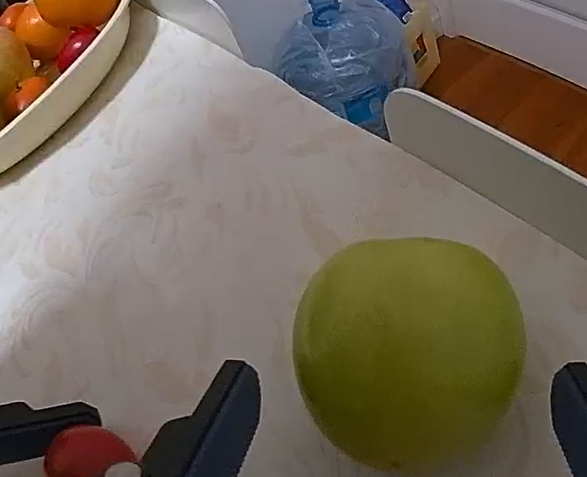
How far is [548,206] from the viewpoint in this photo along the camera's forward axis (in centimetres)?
12.5

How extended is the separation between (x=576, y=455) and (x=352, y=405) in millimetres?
46

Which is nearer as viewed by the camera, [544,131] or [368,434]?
[368,434]

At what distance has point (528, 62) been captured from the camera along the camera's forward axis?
46.98 inches

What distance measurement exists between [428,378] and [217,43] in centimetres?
21.7

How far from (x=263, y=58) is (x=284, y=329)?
103.9 centimetres

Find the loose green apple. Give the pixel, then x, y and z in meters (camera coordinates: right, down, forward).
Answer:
(409, 352), at (0.021, 0.021, 0.093)

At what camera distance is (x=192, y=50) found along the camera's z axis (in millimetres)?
269

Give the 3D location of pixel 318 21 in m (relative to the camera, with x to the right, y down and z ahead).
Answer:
(0.032, -0.390, 0.873)

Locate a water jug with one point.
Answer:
(342, 61)

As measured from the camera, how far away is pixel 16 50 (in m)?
0.276

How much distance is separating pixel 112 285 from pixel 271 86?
0.109 metres

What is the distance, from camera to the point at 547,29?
1057 mm

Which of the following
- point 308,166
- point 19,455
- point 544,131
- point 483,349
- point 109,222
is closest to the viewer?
point 483,349

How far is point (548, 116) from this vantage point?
1.084m

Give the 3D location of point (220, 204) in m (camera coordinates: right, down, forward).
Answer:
(-0.028, -0.013, 0.196)

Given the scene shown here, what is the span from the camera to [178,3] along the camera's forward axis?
0.878ft

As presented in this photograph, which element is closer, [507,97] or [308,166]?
[308,166]

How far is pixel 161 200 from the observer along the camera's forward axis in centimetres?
21.0
